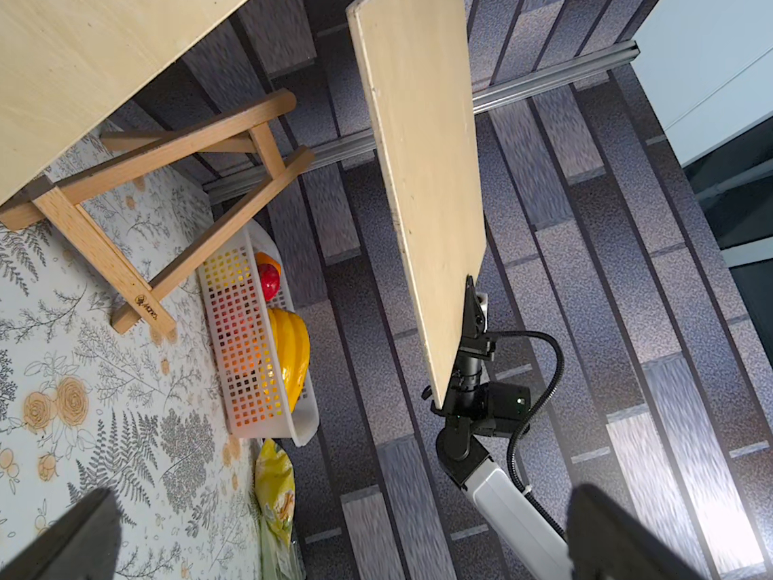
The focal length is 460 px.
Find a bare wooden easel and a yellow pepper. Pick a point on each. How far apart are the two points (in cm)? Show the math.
Bare wooden easel: at (234, 133), depth ~ 44.3 cm
Yellow pepper: at (288, 325), depth ~ 81.6 cm
Difference across the image ~ 23.6 cm
Depth difference = 81.6 - 44.3 = 37.3 cm
Straight-line distance = sqrt(difference across the image**2 + depth difference**2) = sqrt(23.6**2 + 37.3**2) = 44.1 cm
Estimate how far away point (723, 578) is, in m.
0.788
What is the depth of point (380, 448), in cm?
88.8
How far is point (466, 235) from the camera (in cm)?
63.3
